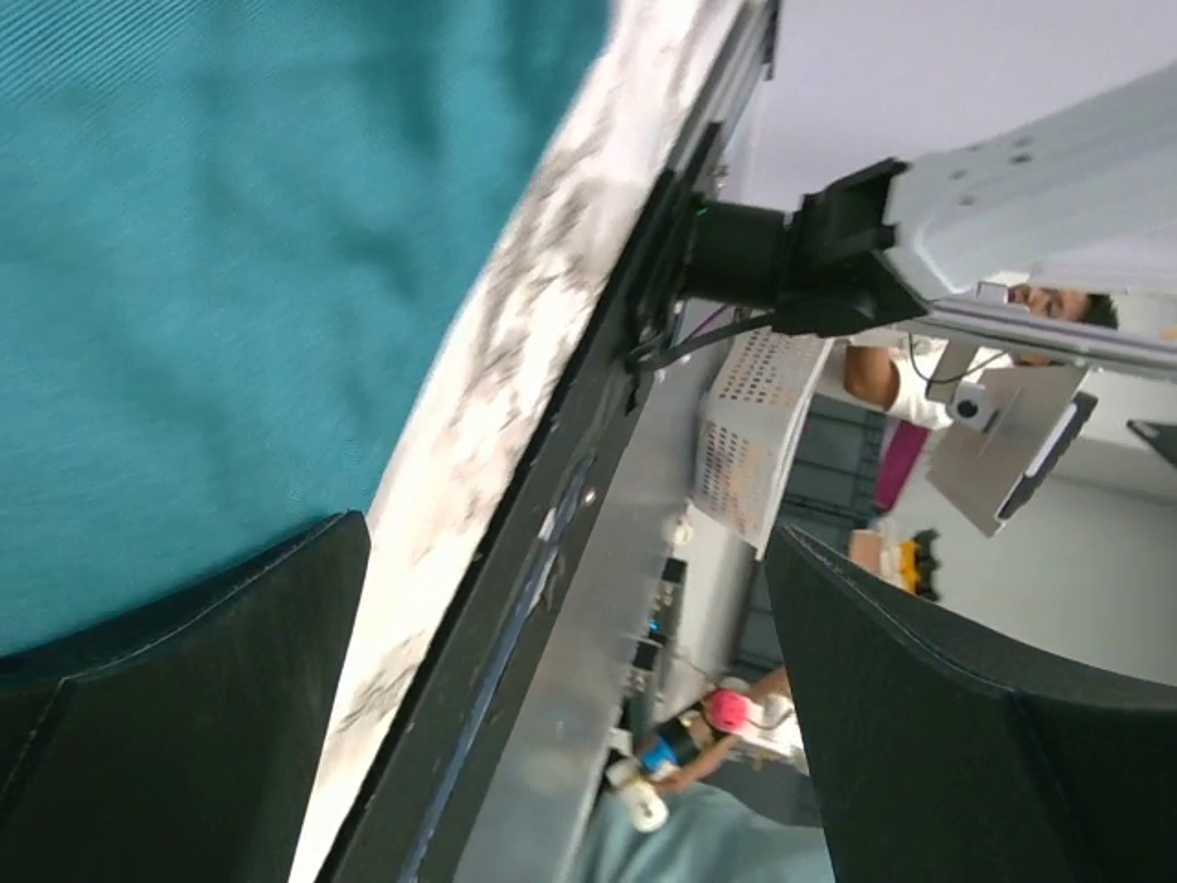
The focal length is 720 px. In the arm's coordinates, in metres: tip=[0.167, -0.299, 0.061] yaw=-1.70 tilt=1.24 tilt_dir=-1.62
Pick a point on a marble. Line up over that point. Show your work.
Marble: pixel (517, 332)
Where the gripper would land: (342, 479)
Offset right in the image ≈ 0.100 m
Offset up in the image ≈ -0.029 m, after correcting for the viewing angle (in raw pixels, the point is above the landing spot)
Image right, in the arm's axes = (cos(yaw), sin(yaw)) = (cos(-1.70), sin(-1.70)) = (-0.129, -0.992)
Image up, in the arm's axes = (-sin(yaw), cos(yaw)) = (0.992, -0.129)
Move = offset right × image right + offset up × image up = 0.100 × (-0.129, -0.992) + (-0.029) × (0.992, -0.129) = (-0.042, -0.095) m
Goal = tip + move = (0.167, -0.299) + (-0.042, -0.095) = (0.125, -0.394) m
Length of the move = √((-0.042)² + (-0.095)²) = 0.104 m
Lined up to begin with (within 0.02 m)? 0.104 ≥ 0.02, so no
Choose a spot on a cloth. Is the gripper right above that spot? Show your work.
Cloth: pixel (263, 192)
Where the gripper would land: (342, 479)
Offset right in the image ≈ 0.005 m, after correcting for the viewing angle (in raw pixels, the point is left of the landing spot)
Offset up in the image ≈ 0.065 m
Image right, in the arm's axes = (cos(yaw), sin(yaw)) = (cos(-1.70), sin(-1.70)) = (-0.129, -0.992)
Image up, in the arm's axes = (-sin(yaw), cos(yaw)) = (0.992, -0.129)
Move = offset right × image right + offset up × image up = 0.005 × (-0.129, -0.992) + 0.065 × (0.992, -0.129) = (0.064, -0.013) m
Goal = tip + move = (0.167, -0.299) + (0.064, -0.013) = (0.231, -0.312) m
Length of the move = √(0.064² + (-0.013)²) = 0.065 m
Lined up (within 0.02 m)? 0.065 ≥ 0.02, so no
